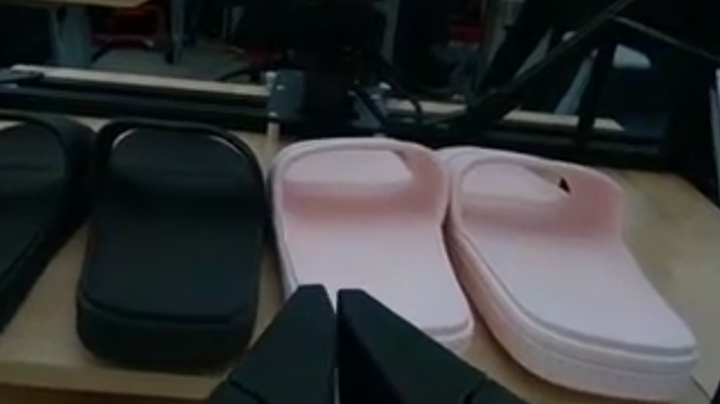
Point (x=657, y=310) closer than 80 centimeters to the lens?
Yep.
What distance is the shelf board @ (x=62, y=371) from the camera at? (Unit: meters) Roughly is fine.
0.29 meters.
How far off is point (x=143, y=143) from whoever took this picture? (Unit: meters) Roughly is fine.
0.49 meters.
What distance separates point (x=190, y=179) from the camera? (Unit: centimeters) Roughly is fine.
44 centimeters.
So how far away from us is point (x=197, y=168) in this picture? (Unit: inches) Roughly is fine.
18 inches.
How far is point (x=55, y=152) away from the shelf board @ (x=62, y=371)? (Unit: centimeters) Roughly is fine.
20 centimeters.
